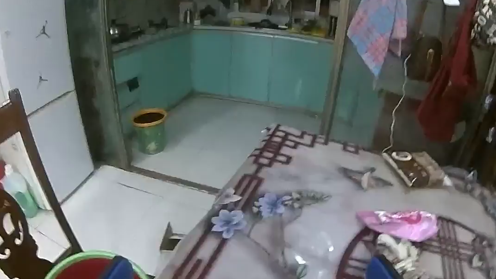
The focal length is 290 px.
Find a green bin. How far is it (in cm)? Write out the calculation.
Location: (155, 129)
Edge pixels: (135, 131), (165, 131)
Size in pixels = 165 - 135 = 30 px
Real size ≈ 21.3 cm
Depth = focal length × real size / size in pixels = 290 × 21.3 / 30 = 205.9 cm
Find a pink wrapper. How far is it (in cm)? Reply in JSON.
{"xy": [415, 225], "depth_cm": 45.6}
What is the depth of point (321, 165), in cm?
64.1
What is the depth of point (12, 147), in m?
1.19
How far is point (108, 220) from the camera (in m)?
1.45
